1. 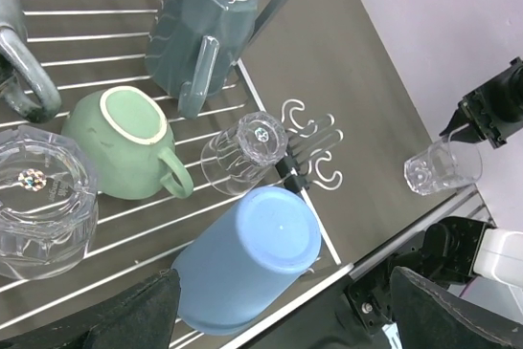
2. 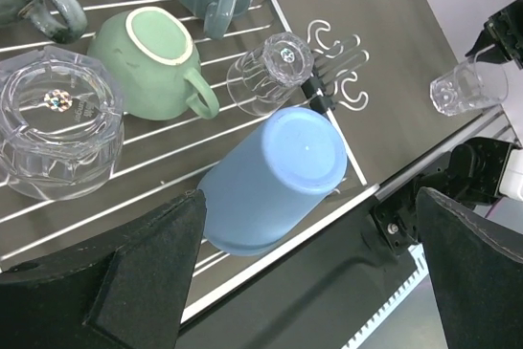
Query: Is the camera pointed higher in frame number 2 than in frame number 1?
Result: no
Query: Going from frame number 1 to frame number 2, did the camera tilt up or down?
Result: down
